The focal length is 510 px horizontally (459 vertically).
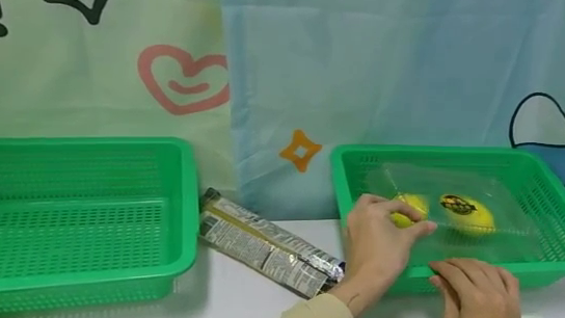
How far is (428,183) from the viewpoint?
77.4 centimetres

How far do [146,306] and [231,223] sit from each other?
15.9 cm

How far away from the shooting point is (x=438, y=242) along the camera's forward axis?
0.718 m

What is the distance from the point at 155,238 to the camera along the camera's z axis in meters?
0.720

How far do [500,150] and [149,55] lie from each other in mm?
522

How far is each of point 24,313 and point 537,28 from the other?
72.4cm

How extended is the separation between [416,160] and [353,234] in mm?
279

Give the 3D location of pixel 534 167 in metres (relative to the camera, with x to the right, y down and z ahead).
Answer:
(0.396, 0.012, 0.764)

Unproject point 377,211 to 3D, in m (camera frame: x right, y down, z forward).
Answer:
(0.102, 0.062, 0.542)

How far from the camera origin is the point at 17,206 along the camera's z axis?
0.745 metres

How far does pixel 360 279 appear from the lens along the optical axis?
1.575 ft

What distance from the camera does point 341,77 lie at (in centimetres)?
66.9

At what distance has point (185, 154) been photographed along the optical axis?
718 mm

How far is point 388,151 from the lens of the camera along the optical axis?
0.752 metres

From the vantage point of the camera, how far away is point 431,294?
2.119ft

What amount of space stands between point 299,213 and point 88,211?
0.314 meters

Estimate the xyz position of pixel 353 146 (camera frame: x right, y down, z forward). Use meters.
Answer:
(0.106, -0.020, 0.758)
